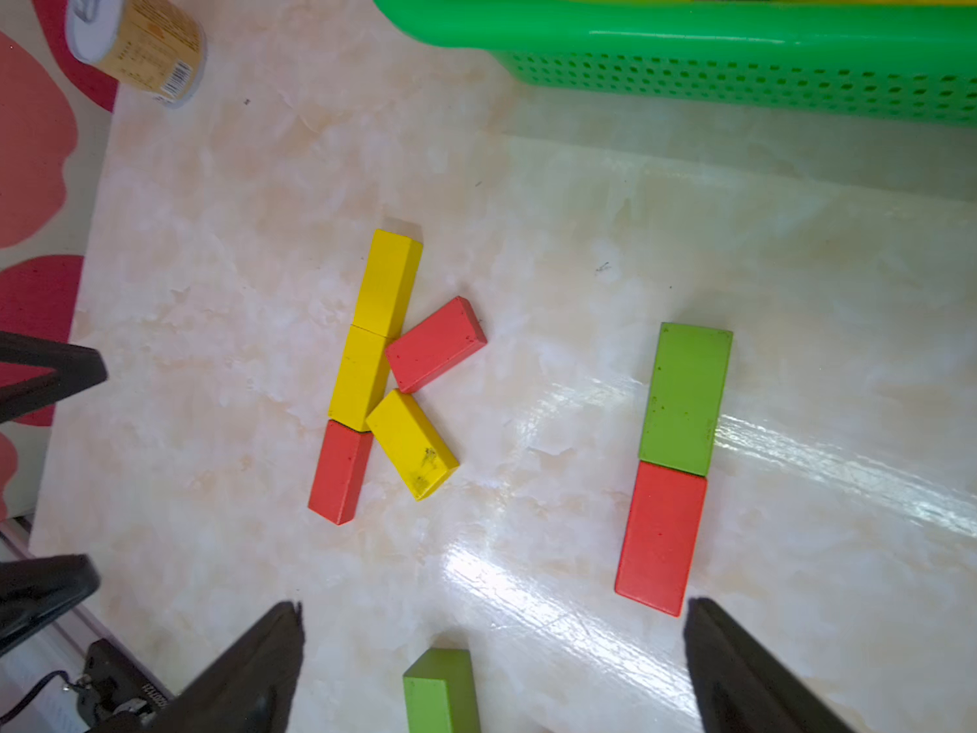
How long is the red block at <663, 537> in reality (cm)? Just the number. 6.0
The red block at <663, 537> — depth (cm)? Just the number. 19.9
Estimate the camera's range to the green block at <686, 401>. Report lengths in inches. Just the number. 7.7
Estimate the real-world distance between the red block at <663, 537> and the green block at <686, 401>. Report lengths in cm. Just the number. 5.8
